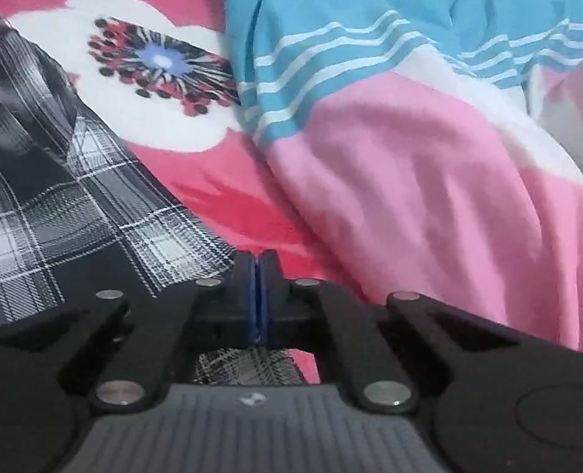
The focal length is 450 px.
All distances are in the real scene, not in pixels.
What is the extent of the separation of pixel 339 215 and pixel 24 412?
22.0 cm

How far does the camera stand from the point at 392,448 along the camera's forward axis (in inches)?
2.04

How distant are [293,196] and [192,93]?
122 mm

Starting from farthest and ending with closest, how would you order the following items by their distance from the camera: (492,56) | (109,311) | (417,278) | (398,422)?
(492,56) > (417,278) > (109,311) > (398,422)

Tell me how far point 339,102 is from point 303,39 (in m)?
0.07

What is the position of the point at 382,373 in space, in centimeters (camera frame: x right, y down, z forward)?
(1.4, 2.1, 6.7)

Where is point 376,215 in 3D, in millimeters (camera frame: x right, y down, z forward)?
(46, -11, 246)

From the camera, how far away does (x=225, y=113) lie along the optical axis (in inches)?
13.13

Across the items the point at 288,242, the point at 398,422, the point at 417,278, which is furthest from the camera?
the point at 288,242

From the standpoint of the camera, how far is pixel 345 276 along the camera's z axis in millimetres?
272

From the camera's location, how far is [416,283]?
231 millimetres

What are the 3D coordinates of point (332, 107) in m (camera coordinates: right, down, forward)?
(0.027, -0.082, 0.279)

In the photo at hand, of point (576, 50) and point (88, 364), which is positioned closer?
point (88, 364)

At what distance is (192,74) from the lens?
35.0 centimetres

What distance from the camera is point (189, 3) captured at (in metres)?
0.44

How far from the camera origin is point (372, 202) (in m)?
0.25

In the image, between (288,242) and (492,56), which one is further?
(492,56)

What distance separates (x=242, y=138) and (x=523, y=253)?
207 mm

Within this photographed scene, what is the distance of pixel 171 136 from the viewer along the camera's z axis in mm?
291

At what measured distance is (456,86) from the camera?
25.4 centimetres

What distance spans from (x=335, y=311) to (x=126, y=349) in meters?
0.04

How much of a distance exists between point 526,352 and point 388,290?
171 mm
